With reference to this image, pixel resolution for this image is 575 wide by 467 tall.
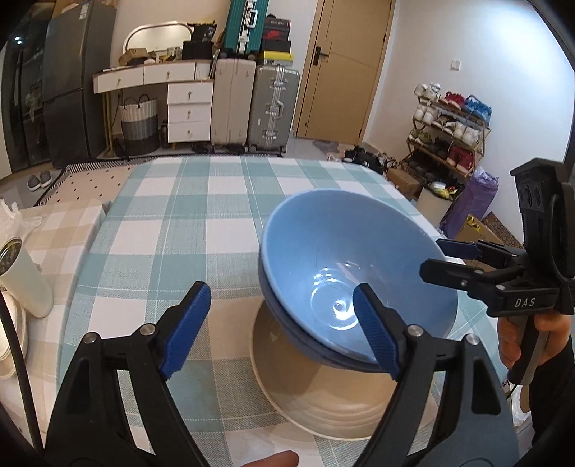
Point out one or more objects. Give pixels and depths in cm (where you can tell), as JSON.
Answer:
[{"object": "white tumbler", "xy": [25, 277]}, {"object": "wide beige plate", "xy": [323, 395], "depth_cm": 17.2}, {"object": "teal checked tablecloth", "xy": [180, 216], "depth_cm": 39.8}]

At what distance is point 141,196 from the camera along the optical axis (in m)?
0.424

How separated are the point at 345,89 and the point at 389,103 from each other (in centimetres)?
64.8

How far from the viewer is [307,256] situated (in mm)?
227

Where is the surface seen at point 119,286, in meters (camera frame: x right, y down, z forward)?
(-0.237, 0.093, 0.250)

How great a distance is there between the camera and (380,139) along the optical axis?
9.072ft

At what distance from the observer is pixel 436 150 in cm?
167.2

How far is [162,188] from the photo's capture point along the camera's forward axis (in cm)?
46.3

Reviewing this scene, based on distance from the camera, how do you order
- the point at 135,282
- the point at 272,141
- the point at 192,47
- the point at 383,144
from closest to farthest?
the point at 135,282 → the point at 192,47 → the point at 272,141 → the point at 383,144

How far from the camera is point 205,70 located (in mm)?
1530

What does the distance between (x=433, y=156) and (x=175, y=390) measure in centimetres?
238.7

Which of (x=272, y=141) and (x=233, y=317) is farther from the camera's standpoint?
(x=272, y=141)

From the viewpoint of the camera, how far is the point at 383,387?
7.00 inches

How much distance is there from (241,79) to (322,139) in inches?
61.64

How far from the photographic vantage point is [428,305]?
0.582ft

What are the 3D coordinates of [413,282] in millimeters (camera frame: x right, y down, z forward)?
(148, 65, 206)

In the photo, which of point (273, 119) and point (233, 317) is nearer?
point (233, 317)

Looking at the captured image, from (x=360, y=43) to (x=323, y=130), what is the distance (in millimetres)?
1418
